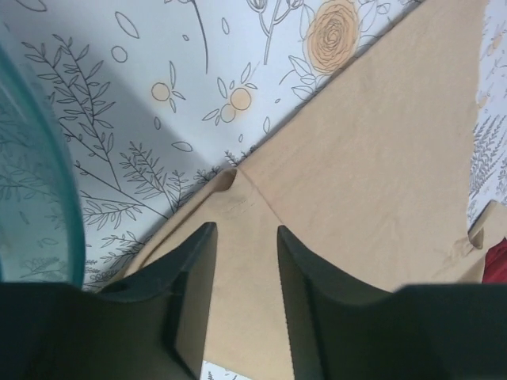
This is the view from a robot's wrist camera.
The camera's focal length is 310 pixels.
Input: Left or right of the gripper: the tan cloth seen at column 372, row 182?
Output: From what I can see, right.
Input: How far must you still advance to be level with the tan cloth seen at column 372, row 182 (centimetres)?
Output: About 9.5 centimetres.
